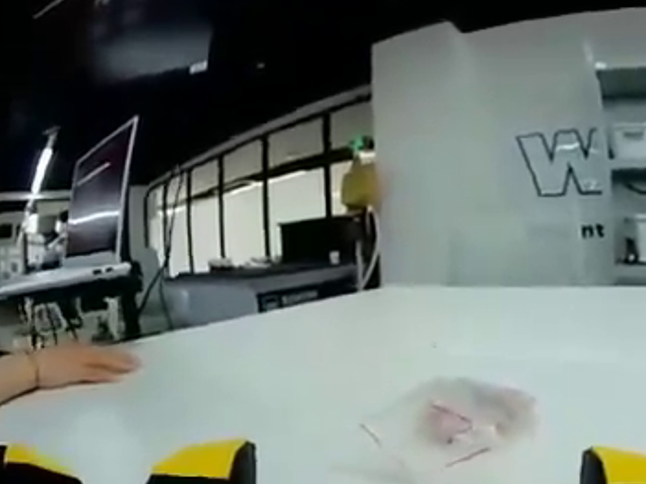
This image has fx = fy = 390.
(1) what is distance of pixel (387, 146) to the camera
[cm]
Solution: ~408.0 centimetres.
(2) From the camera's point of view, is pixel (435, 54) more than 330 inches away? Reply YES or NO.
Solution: NO.
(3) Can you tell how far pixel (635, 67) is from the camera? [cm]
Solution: ~192.8 centimetres.
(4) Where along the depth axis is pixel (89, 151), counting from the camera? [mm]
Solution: ~730 millimetres.
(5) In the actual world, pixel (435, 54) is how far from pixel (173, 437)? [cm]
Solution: ~432.8 centimetres.
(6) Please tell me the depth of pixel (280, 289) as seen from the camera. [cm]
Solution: ~237.6 centimetres.
